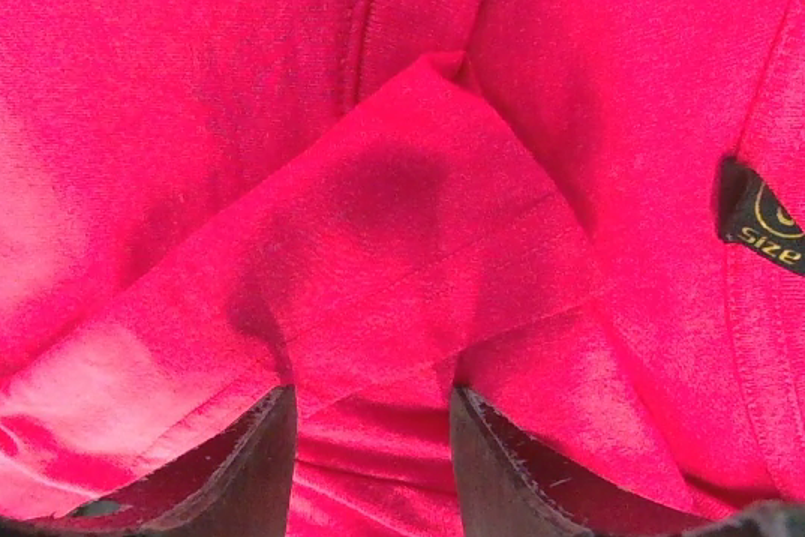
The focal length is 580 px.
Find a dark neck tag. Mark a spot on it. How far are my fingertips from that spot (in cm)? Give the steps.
Where the fingertips would meet: pixel (371, 387), depth ≈ 14.9 cm
Dark neck tag: pixel (766, 218), depth ≈ 9.8 cm
Ahead = object depth - fingertip depth = 9.8 - 14.9 = -5.1 cm
Right of the fingertips ≈ 6.8 cm
Down from the fingertips ≈ -3.4 cm
Distance = √(ahead² + right² + down²) = √((-5.1)² + 6.8² + (-3.4)²) = 9.2 cm
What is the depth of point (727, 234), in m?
0.105
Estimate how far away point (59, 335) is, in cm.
17.2
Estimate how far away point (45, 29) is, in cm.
12.4
